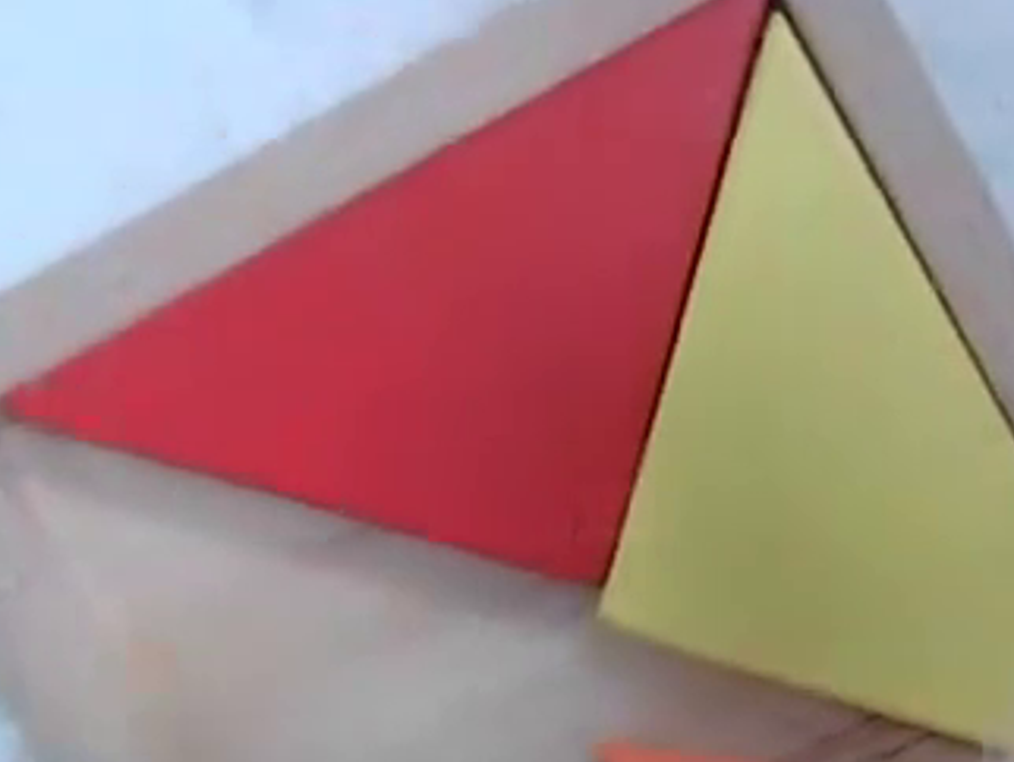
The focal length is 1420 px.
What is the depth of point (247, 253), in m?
0.162
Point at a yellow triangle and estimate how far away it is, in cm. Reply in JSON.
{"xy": [842, 530], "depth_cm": 15.8}
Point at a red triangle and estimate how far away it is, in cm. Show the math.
Location: (436, 369)
Endpoints: (382, 187), (601, 576)
Size in the image = √((601 - 382)² + (576 - 187)²) = 446 px
True size ≈ 5.0 cm
Distance = focal length × true size / size in the image = 1420 × 5.0 / 446 = 15.9 cm
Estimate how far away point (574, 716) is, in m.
0.163
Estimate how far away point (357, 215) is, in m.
0.161
